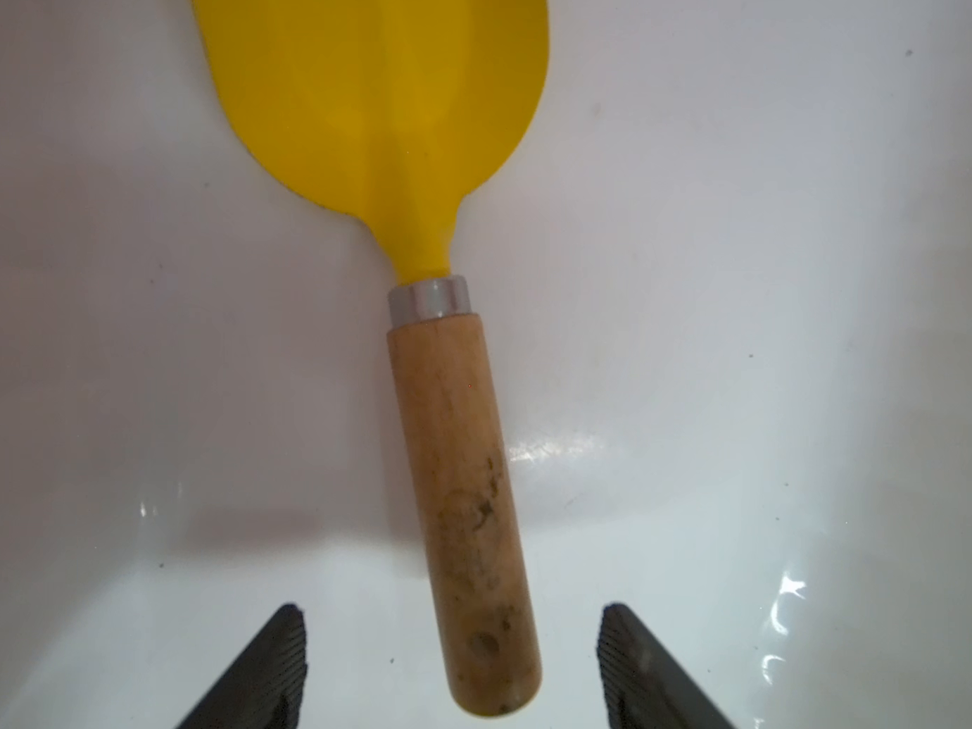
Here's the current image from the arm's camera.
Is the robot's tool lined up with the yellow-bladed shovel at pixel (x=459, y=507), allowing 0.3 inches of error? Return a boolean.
False
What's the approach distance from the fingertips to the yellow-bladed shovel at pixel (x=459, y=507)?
Roughly 0.5 inches.
